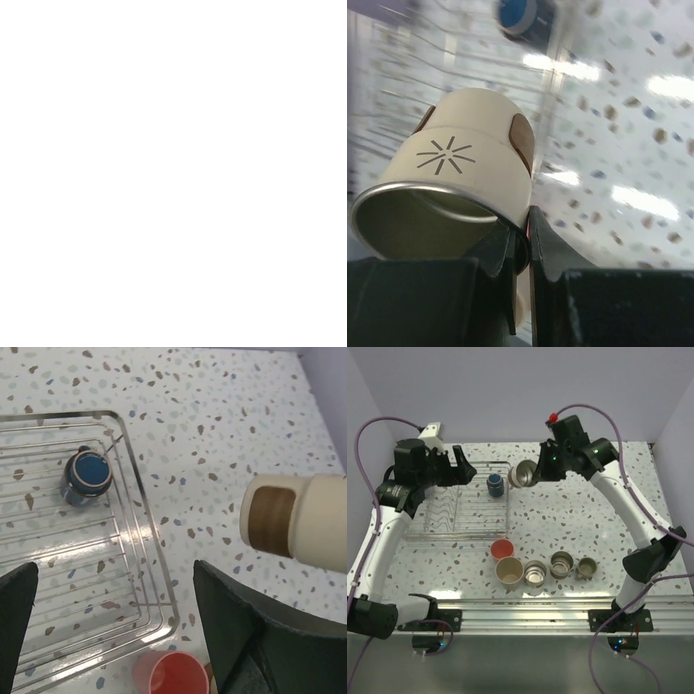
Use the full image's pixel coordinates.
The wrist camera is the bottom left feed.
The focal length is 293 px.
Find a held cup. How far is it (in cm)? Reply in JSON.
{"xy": [306, 522], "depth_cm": 20.8}
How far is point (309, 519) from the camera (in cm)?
20.7
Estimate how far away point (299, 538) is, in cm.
21.3
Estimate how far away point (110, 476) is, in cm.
38.2
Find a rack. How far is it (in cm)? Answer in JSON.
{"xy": [143, 514], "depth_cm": 50.1}
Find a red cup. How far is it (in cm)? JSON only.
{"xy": [178, 673], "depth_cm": 39.9}
